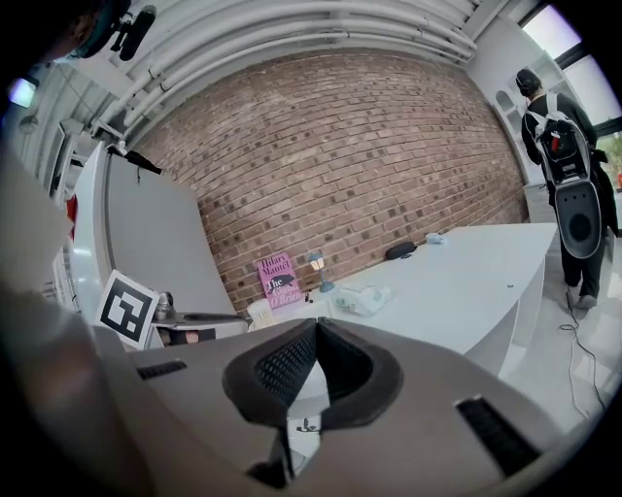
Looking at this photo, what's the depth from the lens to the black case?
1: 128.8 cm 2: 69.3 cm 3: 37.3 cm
2
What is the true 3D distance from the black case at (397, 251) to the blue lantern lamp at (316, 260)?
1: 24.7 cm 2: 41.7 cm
2
